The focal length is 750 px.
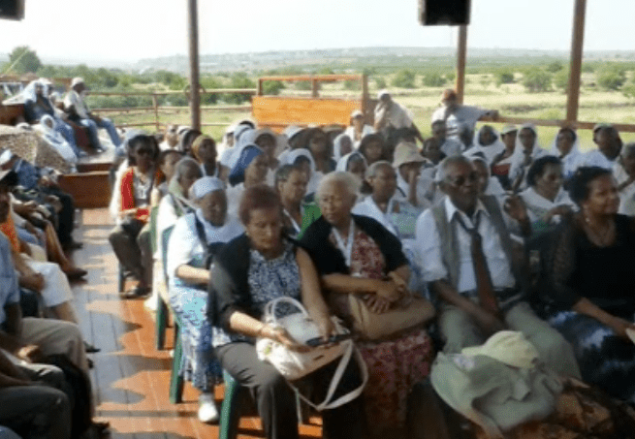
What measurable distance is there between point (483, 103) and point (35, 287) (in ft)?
117

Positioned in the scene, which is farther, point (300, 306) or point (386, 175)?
point (386, 175)

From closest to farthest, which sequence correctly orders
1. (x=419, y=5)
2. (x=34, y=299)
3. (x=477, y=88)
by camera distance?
(x=34, y=299) → (x=419, y=5) → (x=477, y=88)

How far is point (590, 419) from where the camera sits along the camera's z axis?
95.2 inches

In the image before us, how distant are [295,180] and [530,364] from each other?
68.3 inches

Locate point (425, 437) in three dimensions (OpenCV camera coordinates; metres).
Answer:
(0.35, 0.72, 2.45)

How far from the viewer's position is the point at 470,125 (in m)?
8.20

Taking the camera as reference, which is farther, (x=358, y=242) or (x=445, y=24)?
(x=445, y=24)

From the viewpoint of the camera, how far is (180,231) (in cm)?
354

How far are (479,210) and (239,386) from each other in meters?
1.34

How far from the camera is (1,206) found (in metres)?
2.87

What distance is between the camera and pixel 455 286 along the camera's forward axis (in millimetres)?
3235

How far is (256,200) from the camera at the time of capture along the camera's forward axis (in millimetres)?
2782

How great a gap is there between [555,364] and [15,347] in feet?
6.79

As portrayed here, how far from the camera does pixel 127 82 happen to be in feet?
132

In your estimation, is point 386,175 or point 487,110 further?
point 487,110

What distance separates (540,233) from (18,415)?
235 centimetres

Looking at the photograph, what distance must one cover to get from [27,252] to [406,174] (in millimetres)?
2355

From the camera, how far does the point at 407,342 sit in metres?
2.91

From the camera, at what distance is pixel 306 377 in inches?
105

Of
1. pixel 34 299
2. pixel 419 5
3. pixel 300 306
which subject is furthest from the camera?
pixel 419 5

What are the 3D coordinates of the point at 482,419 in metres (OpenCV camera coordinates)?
(0.50, 0.61, 2.29)

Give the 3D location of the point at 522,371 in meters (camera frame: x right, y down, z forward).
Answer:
(0.65, 0.48, 2.39)
